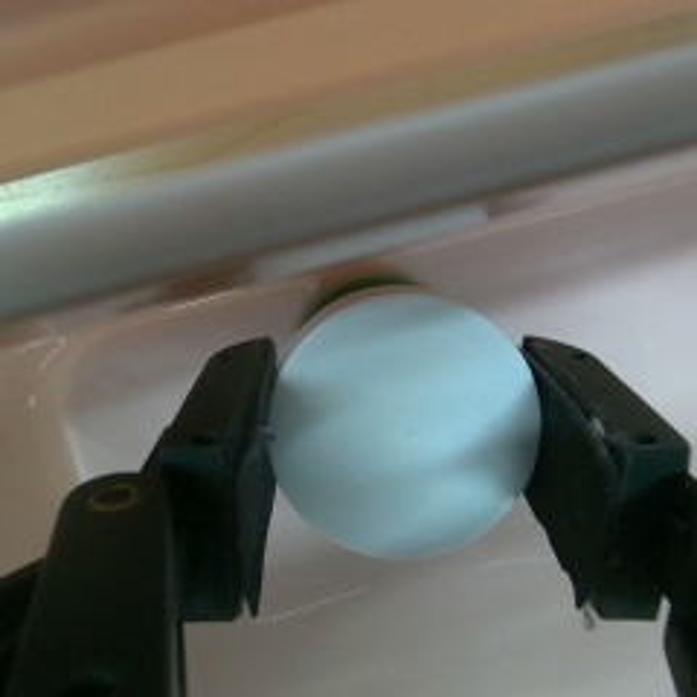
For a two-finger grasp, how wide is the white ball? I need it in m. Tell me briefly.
About 0.038 m.
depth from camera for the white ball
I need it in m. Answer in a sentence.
It's roughly 0.087 m from the lens.
